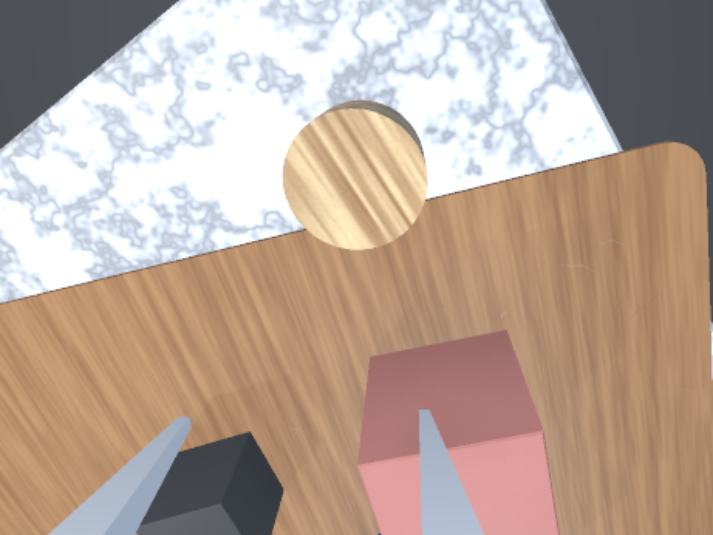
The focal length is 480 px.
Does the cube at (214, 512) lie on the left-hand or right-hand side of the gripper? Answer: left
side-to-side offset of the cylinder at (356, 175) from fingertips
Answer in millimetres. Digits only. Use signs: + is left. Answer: -17
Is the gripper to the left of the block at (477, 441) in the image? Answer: yep
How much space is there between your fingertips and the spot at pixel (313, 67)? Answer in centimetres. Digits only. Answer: 10.8
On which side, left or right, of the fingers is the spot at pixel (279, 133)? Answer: left
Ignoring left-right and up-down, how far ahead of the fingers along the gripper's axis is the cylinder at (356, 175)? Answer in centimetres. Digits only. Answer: 1.6
